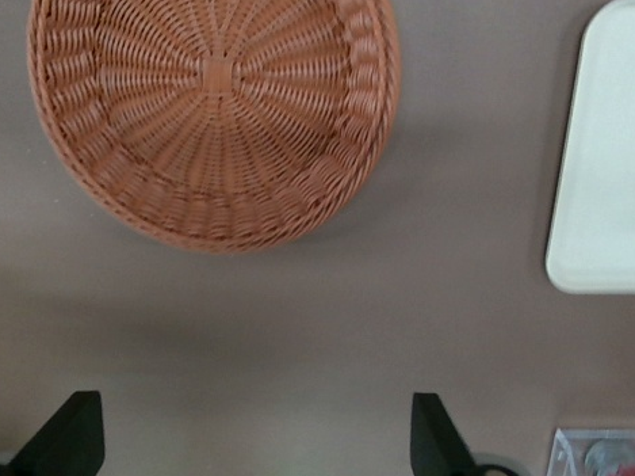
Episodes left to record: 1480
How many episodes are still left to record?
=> There are 1480 episodes left to record.
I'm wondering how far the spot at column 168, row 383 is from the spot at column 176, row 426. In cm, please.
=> 6.1 cm
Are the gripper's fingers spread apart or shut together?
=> Open, spread apart
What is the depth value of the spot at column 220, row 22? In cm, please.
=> 43.1 cm
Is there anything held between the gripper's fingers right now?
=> No, there is nothing between the gripper's fingers.
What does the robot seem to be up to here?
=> Possibly tabletop pick-and-place
